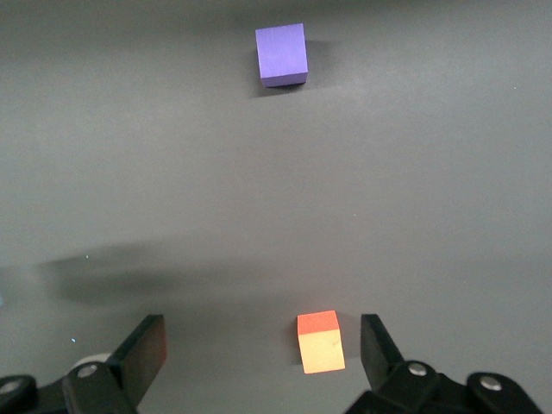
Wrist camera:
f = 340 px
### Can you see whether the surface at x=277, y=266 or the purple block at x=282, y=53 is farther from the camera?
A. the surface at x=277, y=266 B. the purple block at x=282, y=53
A

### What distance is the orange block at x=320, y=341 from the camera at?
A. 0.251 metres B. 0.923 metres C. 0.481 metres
C

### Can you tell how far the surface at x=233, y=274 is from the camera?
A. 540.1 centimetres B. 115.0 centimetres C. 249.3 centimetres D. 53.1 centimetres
D

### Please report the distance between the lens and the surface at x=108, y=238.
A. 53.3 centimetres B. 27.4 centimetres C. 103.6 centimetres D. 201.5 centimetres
A

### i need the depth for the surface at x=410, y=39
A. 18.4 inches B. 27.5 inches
A

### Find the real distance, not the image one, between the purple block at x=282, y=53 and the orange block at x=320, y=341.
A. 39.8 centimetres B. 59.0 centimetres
A

